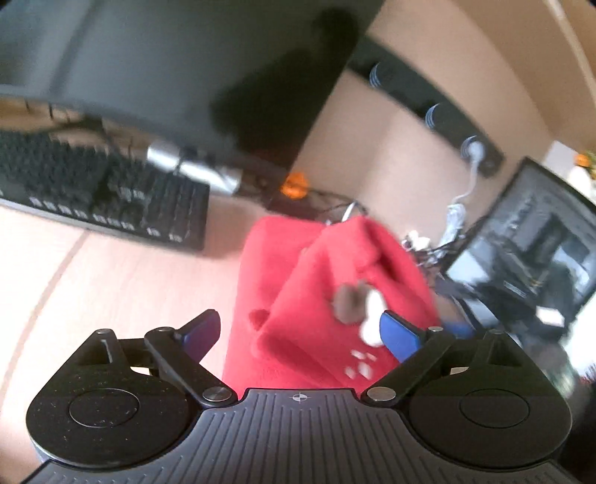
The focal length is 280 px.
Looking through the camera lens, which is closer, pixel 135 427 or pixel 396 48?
pixel 135 427

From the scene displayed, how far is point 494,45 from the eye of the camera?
1.255ft

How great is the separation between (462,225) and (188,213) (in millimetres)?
631

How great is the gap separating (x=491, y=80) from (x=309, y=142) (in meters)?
0.44

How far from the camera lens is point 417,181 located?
57.6cm

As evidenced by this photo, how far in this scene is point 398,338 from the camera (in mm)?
118

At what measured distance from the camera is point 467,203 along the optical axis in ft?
2.06

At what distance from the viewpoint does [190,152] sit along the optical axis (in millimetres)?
434

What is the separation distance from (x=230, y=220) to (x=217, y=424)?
38.5 centimetres

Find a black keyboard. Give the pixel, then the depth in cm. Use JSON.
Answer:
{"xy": [104, 194], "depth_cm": 26.5}

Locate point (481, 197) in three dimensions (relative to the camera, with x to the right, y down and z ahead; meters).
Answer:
(0.462, -0.132, 0.622)

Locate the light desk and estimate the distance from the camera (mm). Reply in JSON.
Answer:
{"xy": [112, 283], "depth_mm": 220}

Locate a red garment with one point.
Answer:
(317, 283)

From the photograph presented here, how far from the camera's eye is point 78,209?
0.772 feet

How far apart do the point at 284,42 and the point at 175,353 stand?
373 mm

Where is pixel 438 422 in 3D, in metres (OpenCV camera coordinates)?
(0.030, 0.038, 0.048)

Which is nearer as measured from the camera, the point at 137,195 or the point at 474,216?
the point at 137,195

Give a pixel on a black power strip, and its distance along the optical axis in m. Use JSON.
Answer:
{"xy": [428, 101], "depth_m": 0.451}

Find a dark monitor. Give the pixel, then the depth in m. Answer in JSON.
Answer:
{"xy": [186, 67], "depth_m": 0.289}

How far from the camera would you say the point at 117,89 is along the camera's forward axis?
27.4 centimetres

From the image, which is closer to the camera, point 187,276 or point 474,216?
point 187,276

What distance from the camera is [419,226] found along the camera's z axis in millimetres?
649
